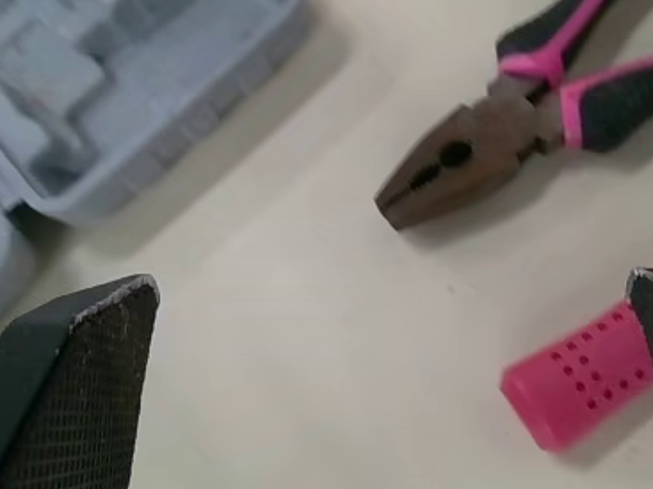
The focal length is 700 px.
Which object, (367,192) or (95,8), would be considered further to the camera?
(95,8)

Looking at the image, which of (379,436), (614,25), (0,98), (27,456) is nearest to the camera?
(27,456)

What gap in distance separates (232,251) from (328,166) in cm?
4.0

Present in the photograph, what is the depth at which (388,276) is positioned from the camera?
0.200 metres

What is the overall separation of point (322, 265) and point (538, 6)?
0.109 metres

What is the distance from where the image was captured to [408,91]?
0.223 metres

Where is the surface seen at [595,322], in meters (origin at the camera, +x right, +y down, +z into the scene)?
(0.065, 0.019, 0.169)

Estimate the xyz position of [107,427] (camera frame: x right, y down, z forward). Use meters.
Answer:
(-0.025, 0.021, 0.079)

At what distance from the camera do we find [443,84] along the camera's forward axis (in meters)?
0.220

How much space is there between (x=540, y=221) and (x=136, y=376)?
0.134 m

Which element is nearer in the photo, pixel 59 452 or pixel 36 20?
pixel 59 452

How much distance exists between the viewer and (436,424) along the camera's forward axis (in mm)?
179

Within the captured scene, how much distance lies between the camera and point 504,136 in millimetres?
194

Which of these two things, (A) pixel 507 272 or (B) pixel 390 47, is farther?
(B) pixel 390 47

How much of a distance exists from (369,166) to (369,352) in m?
0.059

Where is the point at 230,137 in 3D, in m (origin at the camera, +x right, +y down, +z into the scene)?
(-0.032, -0.036, 0.234)

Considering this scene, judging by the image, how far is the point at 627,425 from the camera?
16.6 centimetres

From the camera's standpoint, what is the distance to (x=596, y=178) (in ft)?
0.633

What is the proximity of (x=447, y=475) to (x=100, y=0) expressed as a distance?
0.701 feet

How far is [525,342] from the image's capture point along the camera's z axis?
0.182 m

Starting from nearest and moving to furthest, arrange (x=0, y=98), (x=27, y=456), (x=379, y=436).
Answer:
1. (x=27, y=456)
2. (x=379, y=436)
3. (x=0, y=98)

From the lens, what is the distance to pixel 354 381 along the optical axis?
0.623 ft

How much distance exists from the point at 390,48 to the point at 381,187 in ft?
0.190
